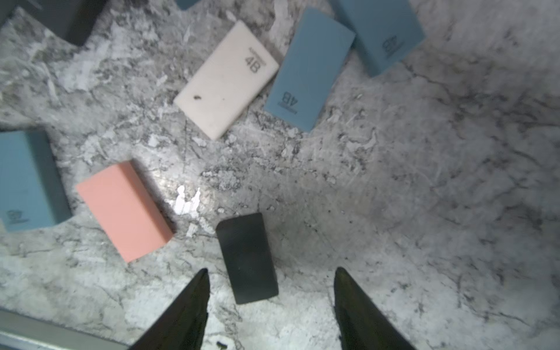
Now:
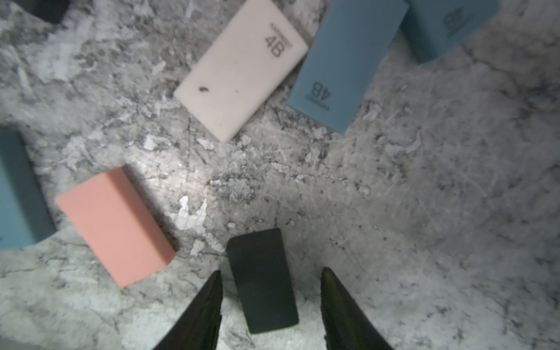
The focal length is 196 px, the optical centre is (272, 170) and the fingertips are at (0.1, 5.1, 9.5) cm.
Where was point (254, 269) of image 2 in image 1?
[240, 249]
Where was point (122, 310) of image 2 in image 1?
[126, 287]
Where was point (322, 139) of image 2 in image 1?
[295, 137]
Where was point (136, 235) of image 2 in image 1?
[141, 217]
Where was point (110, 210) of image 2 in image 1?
[120, 196]
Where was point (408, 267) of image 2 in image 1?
[372, 247]
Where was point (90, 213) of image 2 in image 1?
[103, 198]
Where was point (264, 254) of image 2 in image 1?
[248, 236]
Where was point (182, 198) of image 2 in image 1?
[180, 187]
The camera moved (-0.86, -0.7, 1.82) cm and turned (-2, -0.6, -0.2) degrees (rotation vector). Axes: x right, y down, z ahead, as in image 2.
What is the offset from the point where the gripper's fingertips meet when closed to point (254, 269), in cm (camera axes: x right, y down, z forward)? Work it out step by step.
In image 1: (240, 249)
Lens distortion: small
Corrected for the turn = (240, 249) rotated by (2, 0.6, 0.2) degrees = (242, 241)
Parallax in y = 241 - 269 = -28 px
Pixels from centre = 241 - 170 = 71 px
Depth = (focal length * move down - pixels from centre * move ahead) / parallax = (196 * (-0.7) - 71 * 1.82) / (-28) = (-137.2 - 129.22) / (-28) = -266.42 / (-28) = 9.5 cm
Right of the camera ≈ -0.9 cm
Down from the camera ≈ 4.5 cm
Offset = (right, down, depth) - fingertips = (-0.9, 4.5, 9.5) - (0.1, 5.1, 9.5) = (-1.0, -0.6, 0.0) cm
If I closed now, would that point be between the fingertips? yes
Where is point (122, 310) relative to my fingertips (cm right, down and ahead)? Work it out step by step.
In image 1: (126, 287)
Lens distortion: small
Corrected for the turn = (126, 287) rotated by (2, 0.6, 0.2) degrees = (132, 277)
Parallax in y = 277 - 310 = -33 px
Pixels from centre = 277 - 170 = 107 px
Depth = (focal length * move down - pixels from centre * move ahead) / parallax = (196 * (-0.7) - 107 * 1.82) / (-33) = (-137.2 - 194.74) / (-33) = -331.94 / (-33) = 10.1 cm
Right of the camera ≈ -7.7 cm
Down from the camera ≈ 6.8 cm
Offset = (right, down, depth) - fingertips = (-7.7, 6.8, 10.1) - (0.1, 5.1, 9.5) = (-7.8, 1.7, 0.6) cm
If I closed now, would that point be between the fingertips? no
